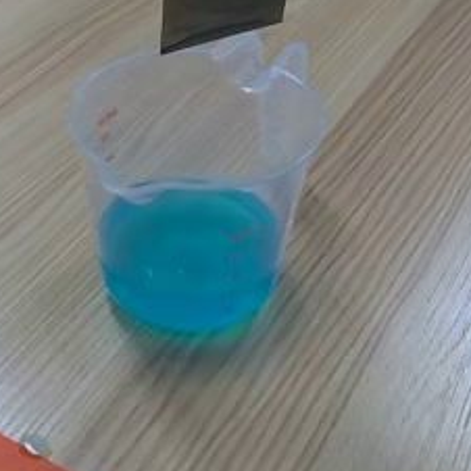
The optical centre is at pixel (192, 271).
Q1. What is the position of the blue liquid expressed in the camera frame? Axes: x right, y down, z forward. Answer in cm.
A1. (0.0, -0.6, 30.6)

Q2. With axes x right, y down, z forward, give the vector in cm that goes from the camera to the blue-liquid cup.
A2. (0.2, -5.8, 35.8)

